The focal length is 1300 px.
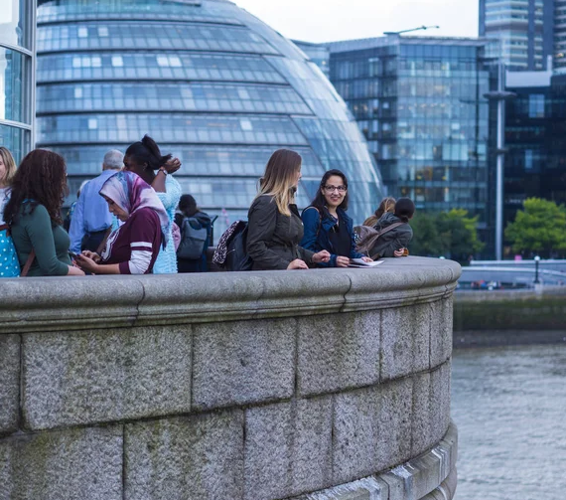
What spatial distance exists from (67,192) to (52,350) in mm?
1327

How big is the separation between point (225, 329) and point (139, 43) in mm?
60770

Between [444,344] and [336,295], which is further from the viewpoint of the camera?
[444,344]

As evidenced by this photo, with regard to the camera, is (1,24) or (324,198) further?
(1,24)

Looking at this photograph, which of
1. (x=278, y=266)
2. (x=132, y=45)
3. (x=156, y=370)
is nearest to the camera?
(x=156, y=370)

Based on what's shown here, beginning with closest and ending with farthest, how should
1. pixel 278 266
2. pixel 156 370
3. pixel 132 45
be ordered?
1. pixel 156 370
2. pixel 278 266
3. pixel 132 45

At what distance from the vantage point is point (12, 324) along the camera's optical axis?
18.9 feet

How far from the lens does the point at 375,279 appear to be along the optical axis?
24.0 ft

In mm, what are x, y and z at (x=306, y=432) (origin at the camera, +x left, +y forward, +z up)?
(-125, 6978, -982)

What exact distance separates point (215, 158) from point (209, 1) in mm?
10380

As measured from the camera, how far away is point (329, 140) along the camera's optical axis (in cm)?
6770

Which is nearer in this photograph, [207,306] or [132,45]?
[207,306]

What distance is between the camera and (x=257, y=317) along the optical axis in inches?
262

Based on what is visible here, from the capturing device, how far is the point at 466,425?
34.8 m

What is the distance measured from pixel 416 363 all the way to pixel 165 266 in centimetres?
179

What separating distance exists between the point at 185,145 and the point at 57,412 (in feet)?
191

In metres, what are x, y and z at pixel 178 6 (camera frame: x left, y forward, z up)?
(5.47, 67.85, 12.71)

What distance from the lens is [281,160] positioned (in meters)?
7.67

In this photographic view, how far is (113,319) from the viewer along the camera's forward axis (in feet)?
19.8

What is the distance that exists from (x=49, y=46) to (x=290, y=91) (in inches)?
490

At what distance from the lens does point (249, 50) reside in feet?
220

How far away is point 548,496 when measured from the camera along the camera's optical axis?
25.1m

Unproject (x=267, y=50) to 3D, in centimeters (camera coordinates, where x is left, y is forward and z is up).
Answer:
(80, 6784, 1043)
